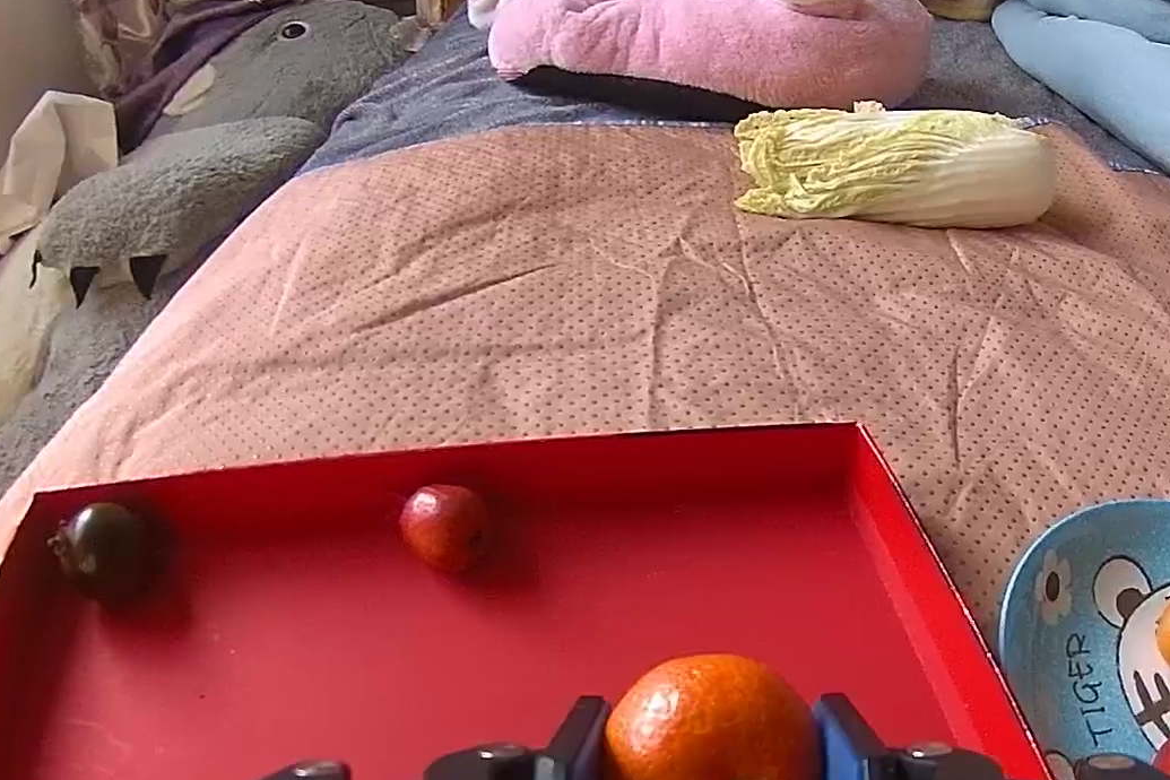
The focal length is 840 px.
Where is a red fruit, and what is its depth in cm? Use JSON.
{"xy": [445, 526], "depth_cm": 27.5}
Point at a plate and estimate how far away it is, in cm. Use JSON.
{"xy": [1067, 594], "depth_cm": 30.3}
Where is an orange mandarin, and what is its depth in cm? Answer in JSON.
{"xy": [709, 759], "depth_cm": 12.5}
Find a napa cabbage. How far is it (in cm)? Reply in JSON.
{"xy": [899, 165], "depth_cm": 48.2}
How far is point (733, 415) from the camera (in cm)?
36.8
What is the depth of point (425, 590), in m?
0.28
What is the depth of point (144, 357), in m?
0.36
